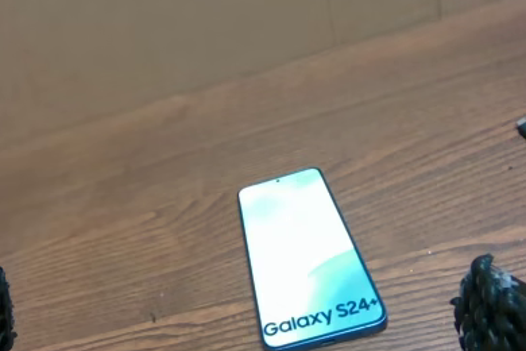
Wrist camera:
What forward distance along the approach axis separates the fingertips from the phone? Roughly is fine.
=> 16 centimetres
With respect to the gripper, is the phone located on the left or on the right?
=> Right
